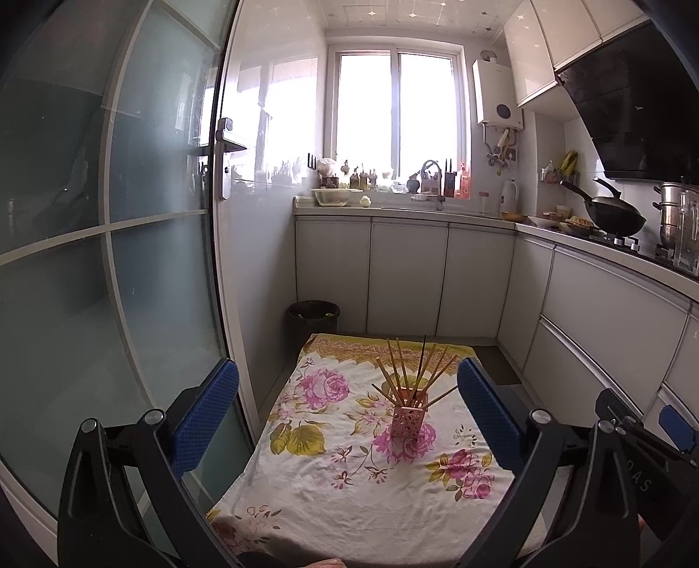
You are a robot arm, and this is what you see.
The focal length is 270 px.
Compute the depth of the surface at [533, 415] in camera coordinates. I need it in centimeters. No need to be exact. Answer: Close to 6 cm.
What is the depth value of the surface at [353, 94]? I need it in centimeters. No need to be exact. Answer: Estimated at 174 cm.
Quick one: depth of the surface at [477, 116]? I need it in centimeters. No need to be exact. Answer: I'd say 153 cm.
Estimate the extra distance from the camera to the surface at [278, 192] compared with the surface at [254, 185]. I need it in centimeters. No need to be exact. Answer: The surface at [278, 192] sits 25 cm further back.
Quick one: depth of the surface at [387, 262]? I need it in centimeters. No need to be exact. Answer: Looks like 140 cm.
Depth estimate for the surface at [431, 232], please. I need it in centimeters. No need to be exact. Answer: Looks like 133 cm.
